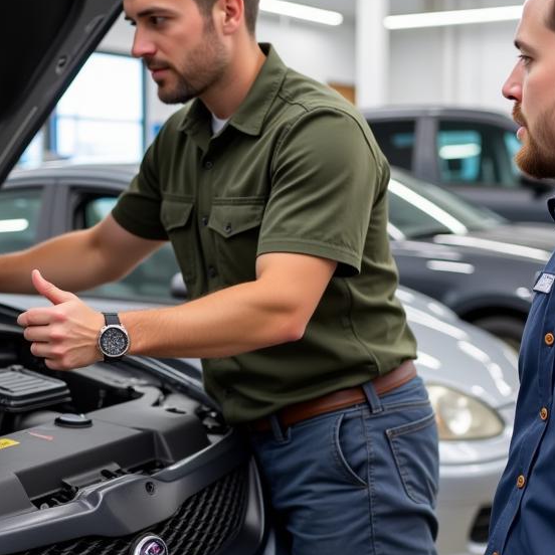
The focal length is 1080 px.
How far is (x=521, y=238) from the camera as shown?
5423 millimetres

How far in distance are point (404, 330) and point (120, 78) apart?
14543 mm

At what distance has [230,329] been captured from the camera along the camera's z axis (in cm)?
175

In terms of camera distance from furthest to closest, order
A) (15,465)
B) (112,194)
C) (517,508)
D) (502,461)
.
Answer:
(112,194), (502,461), (15,465), (517,508)

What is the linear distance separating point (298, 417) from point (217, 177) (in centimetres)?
48

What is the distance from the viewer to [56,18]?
2319mm

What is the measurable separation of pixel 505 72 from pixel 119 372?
1497cm

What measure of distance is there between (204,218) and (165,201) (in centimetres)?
14

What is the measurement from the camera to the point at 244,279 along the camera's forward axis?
2031 millimetres

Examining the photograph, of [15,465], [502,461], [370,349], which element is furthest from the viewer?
[502,461]

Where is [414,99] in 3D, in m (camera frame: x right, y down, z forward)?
(2.24, -2.90, 17.80)

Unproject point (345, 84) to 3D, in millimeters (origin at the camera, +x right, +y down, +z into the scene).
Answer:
(1188, -3351, 19078)

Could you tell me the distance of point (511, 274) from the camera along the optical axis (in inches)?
197

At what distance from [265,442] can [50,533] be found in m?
0.59

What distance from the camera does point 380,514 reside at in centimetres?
192

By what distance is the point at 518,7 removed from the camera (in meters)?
15.5

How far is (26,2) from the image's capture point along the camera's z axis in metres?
2.26

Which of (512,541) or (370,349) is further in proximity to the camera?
(370,349)

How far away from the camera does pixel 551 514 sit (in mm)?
1215

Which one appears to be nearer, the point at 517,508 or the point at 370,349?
the point at 517,508

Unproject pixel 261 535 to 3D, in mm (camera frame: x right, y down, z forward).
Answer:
(-28, 469, 1931)

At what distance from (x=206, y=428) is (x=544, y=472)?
2.99ft
